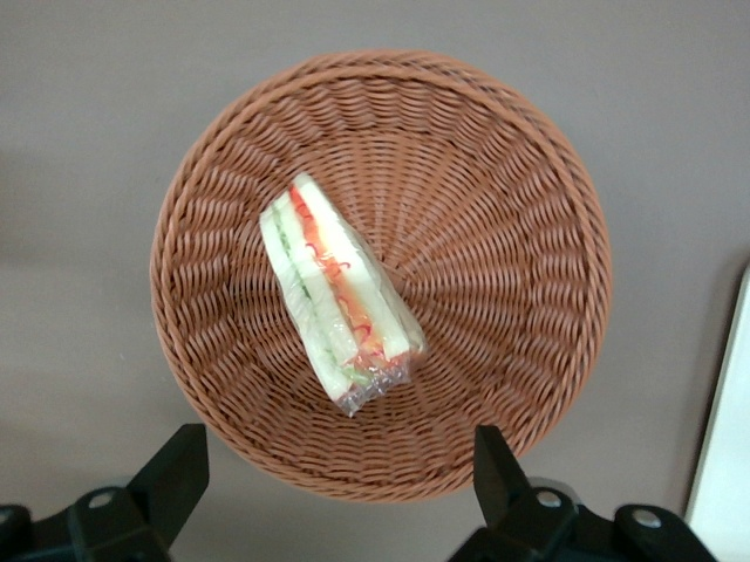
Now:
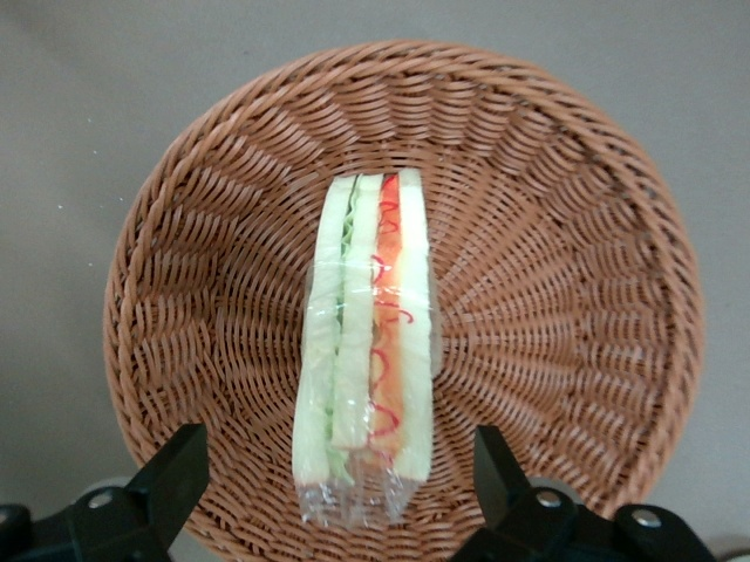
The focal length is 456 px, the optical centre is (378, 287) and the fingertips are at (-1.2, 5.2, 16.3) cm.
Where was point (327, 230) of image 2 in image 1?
[272, 248]
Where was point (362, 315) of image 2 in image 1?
[319, 283]
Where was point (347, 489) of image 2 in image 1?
[365, 384]
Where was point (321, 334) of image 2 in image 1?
[300, 311]
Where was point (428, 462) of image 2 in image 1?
[403, 337]
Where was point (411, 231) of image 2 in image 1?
[320, 212]
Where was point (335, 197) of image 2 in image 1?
[266, 225]
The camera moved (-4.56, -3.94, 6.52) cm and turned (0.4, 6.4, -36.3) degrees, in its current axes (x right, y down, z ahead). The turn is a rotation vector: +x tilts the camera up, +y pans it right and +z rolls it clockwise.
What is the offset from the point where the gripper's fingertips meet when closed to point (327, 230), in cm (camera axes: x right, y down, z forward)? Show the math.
In image 1: (272, 248)
Lens distortion: small
With the camera's turn undone = (272, 248) rotated by (-0.4, -6.4, 36.3) degrees = (265, 177)
Disparity in x = 265 − 327 = -62 px
Pixels from centre = 265 − 378 = -113 px
Depth = (focal length × move right − pixels from centre × move ahead) / disparity = (456 × (-4.56) − (-113) × 6.52) / (-62) = (-2079.36 − (-736.76)) / (-62) = -1342.6 / (-62) = 21.7 cm
Right of the camera = (x − centre x) × depth / focal length = (327 − 378) × 21.7 / 456 = -2.4 cm
Down from the camera = (y − centre y) × depth / focal length = (230 − 287) × 21.7 / 456 = -2.7 cm
From the fingertips = (right, down, depth) − fingertips = (-2.4, -2.7, 21.7) − (-1.2, 5.2, 16.3) = (-1.2, -7.9, 5.4) cm
Between the fingers? no
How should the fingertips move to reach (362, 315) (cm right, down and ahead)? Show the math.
In image 1: (319, 283)
Lens distortion: small
With the camera's turn undone = (319, 283) rotated by (-0.4, -6.4, 36.3) degrees = (283, 235)
Disparity in y = 235 − 315 = -80 px
Pixels from centre = 235 − 287 = -52 px
Depth = (focal length × move down − pixels from centre × move ahead) / disparity = (456 × (-3.94) − (-52) × 6.52) / (-80) = (-1796.64 − (-339.04)) / (-80) = -1457.6 / (-80) = 18.2 cm
Right of the camera = (x − centre x) × depth / focal length = (362 − 378) × 18.2 / 456 = -0.6 cm
Down from the camera = (y − centre y) × depth / focal length = (315 − 287) × 18.2 / 456 = 1.1 cm
From the fingertips = (right, down, depth) − fingertips = (-0.6, 1.1, 18.2) − (-1.2, 5.2, 16.3) = (0.6, -4.1, 1.9) cm
Between the fingers? no
